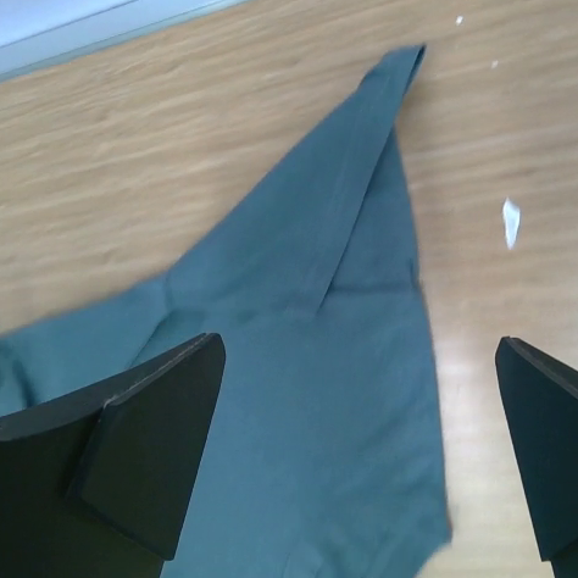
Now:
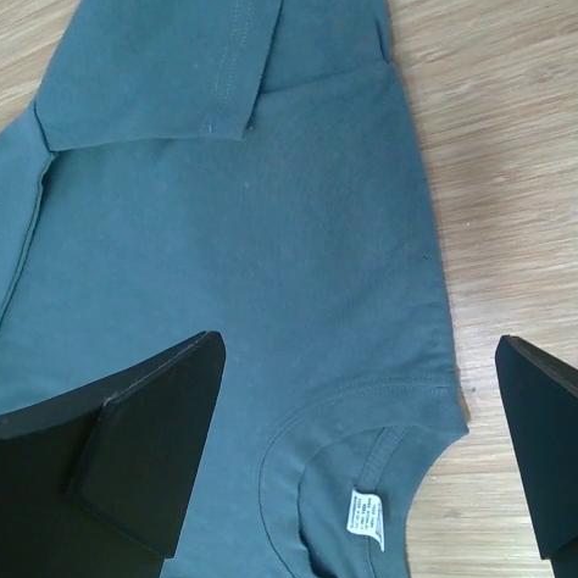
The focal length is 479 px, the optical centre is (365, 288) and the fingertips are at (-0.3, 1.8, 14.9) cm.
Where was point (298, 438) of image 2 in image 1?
[320, 539]
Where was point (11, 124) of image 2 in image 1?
[142, 285]
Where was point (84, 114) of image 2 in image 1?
[202, 288]
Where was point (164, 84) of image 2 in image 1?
[262, 277]
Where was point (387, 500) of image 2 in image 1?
out of view
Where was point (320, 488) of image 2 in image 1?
out of view
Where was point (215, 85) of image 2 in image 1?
[298, 283]
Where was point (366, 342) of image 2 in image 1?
[381, 467]
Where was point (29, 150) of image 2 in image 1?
[154, 306]
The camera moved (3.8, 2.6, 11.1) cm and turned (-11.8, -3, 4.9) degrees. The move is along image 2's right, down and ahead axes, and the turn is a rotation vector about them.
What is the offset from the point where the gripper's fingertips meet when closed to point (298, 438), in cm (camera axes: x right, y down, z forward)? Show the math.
In image 1: (320, 539)
Lens distortion: small
Without the rotation = (320, 539) rotated by (11.8, 3, -4.9) degrees = (364, 425)
Shift in x = 364 - 298 = 66 px
Pixels from centre = 364 - 365 = -1 px
Depth = (focal length · move right - pixels from centre · move ahead) / shift = (479 · 3.8 - (-1) · 11.1) / 66 = (1820.2 - (-11.1)) / 66 = 1831.3 / 66 = 27.7 cm
Right of the camera = (x - centre x) · depth / focal length = (298 - 365) · 27.7 / 479 = -3.9 cm
Down from the camera = (y - centre y) · depth / focal length = (438 - 288) · 27.7 / 479 = 8.7 cm
From the fingertips = (right, down, depth) - fingertips = (-3.9, 8.7, 27.7) - (-0.3, 1.8, 14.9) = (-3.6, 6.9, 12.8) cm
Between the fingers? no
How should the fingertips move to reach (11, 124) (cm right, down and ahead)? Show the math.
In image 1: (142, 285)
Lens distortion: small
Without the rotation = (142, 285) rotated by (11.8, 3, -4.9) degrees = (164, 204)
Shift in x = 164 - 11 = 153 px
Pixels from centre = 164 - 365 = -201 px
Depth = (focal length · move right - pixels from centre · move ahead) / shift = (479 · 3.8 - (-201) · 11.1) / 153 = (1820.2 - (-2231.1)) / 153 = 4051.3 / 153 = 26.5 cm
Right of the camera ≈ -19.8 cm
Down from the camera ≈ -9.2 cm
From the fingertips = (right, down, depth) - fingertips = (-19.8, -9.2, 26.5) - (-0.3, 1.8, 14.9) = (-19.5, -11.0, 11.6) cm
Between the fingers? no
